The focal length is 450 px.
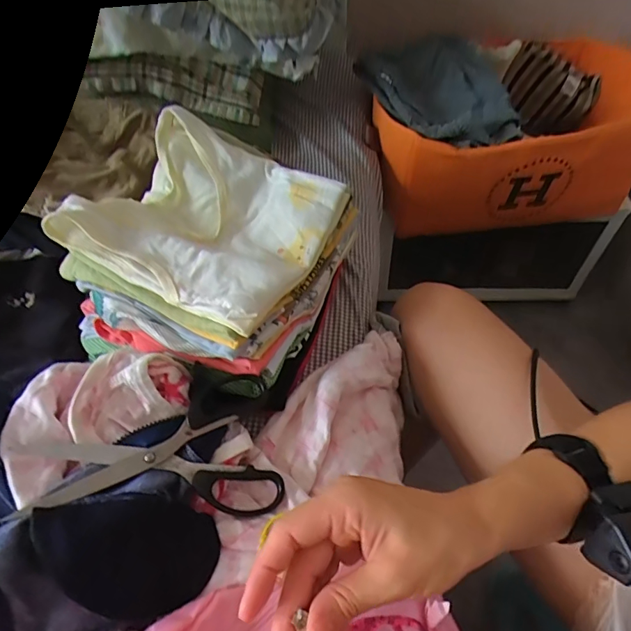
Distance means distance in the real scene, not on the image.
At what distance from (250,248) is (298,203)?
65mm

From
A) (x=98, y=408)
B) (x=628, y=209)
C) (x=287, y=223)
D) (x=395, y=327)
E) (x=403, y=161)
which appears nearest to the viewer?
(x=98, y=408)

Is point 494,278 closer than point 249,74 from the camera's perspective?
No

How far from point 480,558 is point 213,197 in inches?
14.64

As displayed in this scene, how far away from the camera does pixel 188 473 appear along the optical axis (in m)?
0.358

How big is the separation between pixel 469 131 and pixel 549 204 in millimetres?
270

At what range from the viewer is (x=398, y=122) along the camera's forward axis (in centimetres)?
65.5

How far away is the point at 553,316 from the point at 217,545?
1010 mm

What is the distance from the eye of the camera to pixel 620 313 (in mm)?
1073

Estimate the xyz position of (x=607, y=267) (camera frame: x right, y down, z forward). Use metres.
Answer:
(0.659, -0.109, 1.021)

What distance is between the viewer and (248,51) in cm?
56.1

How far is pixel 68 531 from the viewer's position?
0.300 m

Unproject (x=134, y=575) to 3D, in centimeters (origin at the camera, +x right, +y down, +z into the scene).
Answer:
(-12.5, 17.9, 31.1)

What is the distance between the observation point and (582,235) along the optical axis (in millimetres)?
925

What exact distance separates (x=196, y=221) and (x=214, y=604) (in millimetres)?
330

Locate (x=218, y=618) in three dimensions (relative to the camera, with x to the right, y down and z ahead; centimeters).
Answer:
(-6.6, 20.7, 31.0)

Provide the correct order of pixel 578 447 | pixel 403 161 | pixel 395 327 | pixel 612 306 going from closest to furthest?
pixel 578 447 → pixel 395 327 → pixel 403 161 → pixel 612 306

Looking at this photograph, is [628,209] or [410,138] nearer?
[410,138]

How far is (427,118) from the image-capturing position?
65.2 cm

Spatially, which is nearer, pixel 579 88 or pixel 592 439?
pixel 592 439

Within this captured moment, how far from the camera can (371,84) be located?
25.91 inches

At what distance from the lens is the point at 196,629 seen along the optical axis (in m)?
0.300

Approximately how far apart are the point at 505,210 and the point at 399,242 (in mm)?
188
